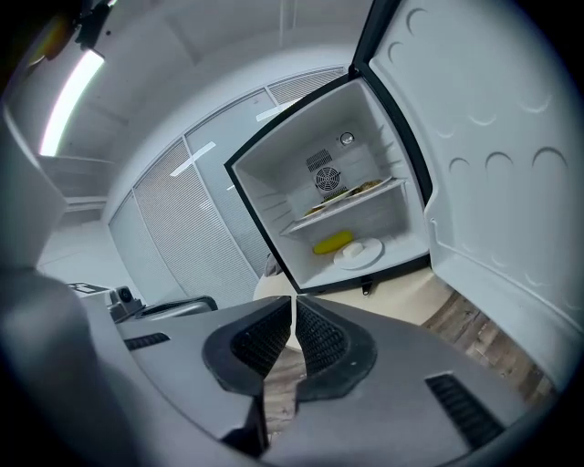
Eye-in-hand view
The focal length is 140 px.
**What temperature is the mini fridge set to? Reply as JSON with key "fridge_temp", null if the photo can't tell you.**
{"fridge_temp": null}

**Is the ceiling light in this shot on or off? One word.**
On

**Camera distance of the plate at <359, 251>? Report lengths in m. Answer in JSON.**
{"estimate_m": 0.40}

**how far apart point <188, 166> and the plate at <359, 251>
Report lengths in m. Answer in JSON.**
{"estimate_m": 1.82}

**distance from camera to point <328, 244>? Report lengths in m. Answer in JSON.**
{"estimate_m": 0.52}

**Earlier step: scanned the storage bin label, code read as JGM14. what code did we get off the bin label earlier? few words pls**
Bin label code was JGM14.

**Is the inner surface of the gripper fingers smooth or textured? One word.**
Textured

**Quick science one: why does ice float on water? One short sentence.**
Ice is less dense than liquid water.

